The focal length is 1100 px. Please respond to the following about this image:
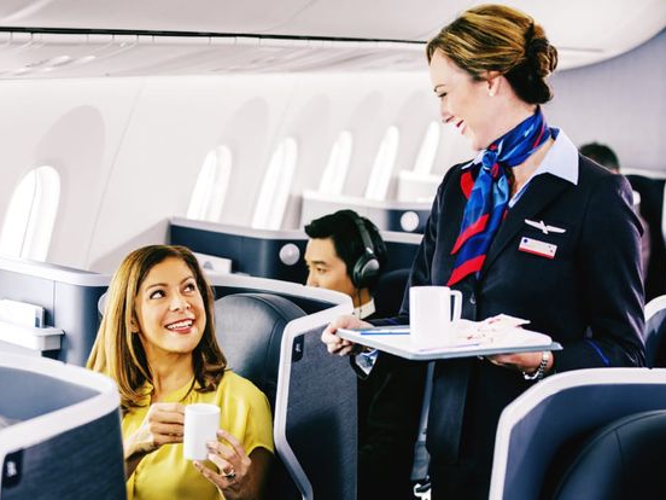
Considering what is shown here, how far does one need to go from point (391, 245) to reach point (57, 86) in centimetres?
218

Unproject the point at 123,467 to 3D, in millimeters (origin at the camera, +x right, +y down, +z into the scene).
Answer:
(-394, 410, 2059)

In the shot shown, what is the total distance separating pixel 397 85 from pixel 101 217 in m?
5.85

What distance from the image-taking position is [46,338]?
14.9ft

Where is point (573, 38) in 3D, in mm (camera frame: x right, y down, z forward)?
(2025, -1782, 9337)

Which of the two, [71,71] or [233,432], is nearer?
[233,432]

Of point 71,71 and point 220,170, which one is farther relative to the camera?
point 220,170

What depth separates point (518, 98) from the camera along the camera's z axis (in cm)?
227

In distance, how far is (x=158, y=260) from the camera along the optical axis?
3.08 metres

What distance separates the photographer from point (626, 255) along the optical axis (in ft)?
7.18

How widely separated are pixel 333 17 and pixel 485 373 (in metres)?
3.96

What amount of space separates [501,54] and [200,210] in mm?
7169

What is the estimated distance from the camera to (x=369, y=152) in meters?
12.4

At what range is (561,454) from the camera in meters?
2.01

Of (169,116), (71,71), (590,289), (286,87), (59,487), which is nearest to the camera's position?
(59,487)

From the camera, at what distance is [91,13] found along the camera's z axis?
424 centimetres

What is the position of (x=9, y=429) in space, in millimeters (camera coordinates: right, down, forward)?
(-531, 294, 1785)

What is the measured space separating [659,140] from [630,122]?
447 mm

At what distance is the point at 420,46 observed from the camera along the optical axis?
7.68 metres

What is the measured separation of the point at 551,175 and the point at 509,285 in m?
0.24

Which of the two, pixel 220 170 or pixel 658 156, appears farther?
pixel 658 156

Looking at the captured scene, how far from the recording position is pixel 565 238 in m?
2.21

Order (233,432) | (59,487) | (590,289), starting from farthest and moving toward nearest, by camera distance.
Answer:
(233,432), (590,289), (59,487)
